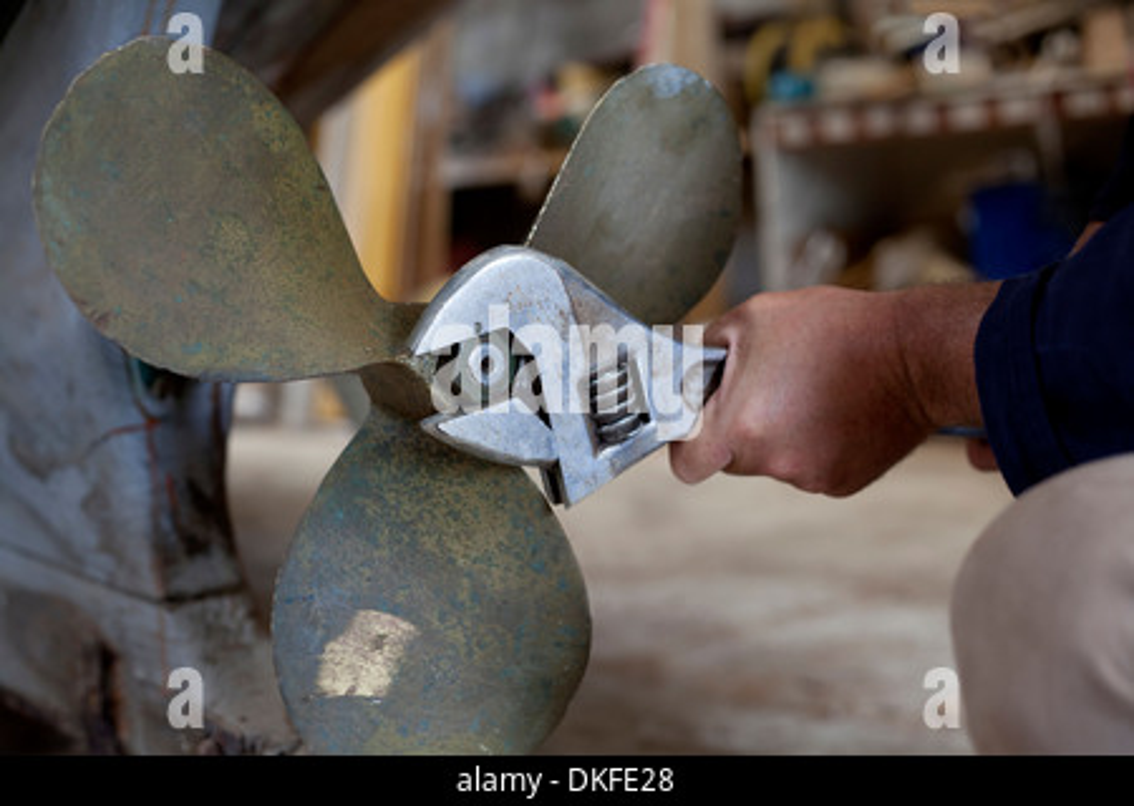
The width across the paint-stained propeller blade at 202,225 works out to 0.123 m.
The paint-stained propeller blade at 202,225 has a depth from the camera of 0.724 m.
